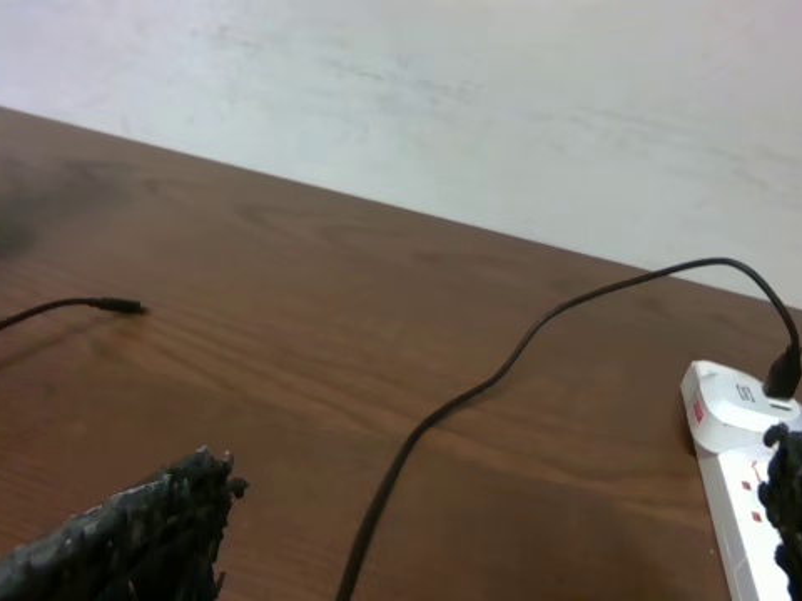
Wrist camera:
What lateral offset do the fingertips have to make up to be aligned with the white adapter, in mm? Roughly is fine.
Answer: Probably 149 millimeters to the right.
How far forward along the gripper's pointing direction does the white adapter sit relative to the gripper's fingertips, in mm? Roughly is fine.
Answer: Something like 198 millimeters.
